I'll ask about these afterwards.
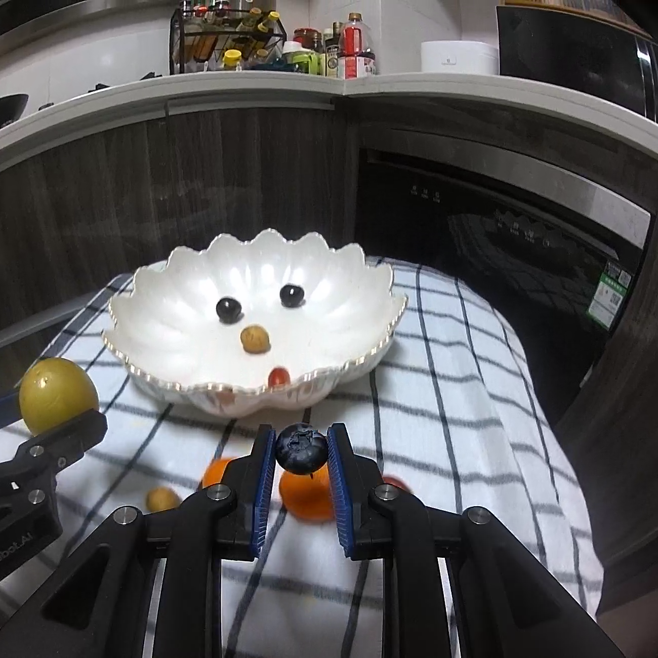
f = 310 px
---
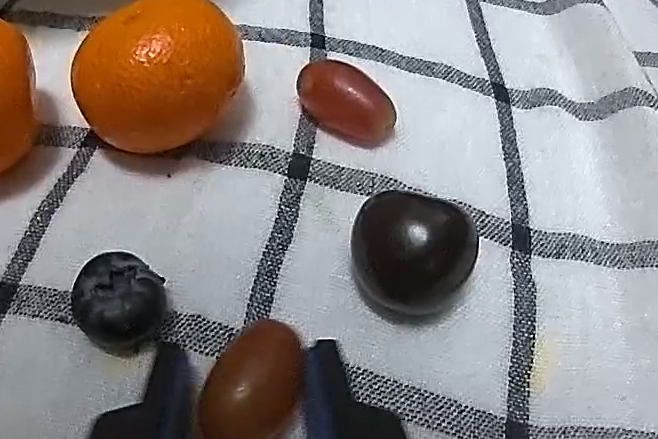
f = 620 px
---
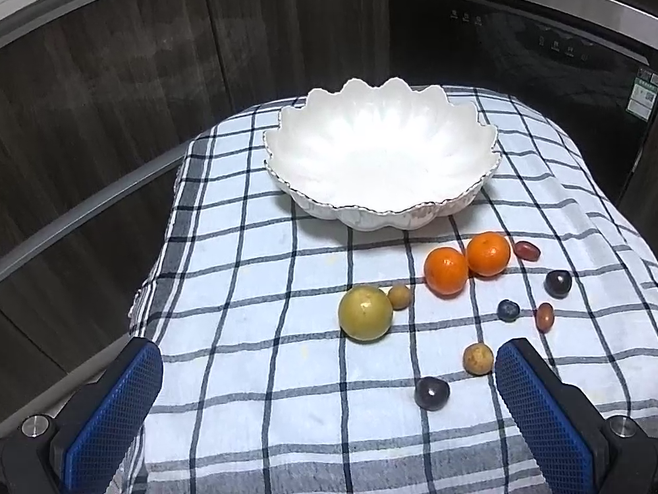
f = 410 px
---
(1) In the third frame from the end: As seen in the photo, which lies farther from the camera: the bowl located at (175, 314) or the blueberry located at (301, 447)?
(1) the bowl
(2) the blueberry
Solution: 1
